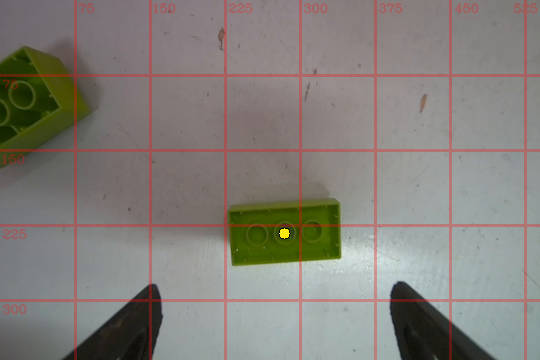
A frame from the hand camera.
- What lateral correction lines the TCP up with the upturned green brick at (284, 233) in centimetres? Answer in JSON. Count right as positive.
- {"right_cm": 0.8}
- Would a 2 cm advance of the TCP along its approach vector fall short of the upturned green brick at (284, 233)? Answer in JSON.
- {"estimate": true}
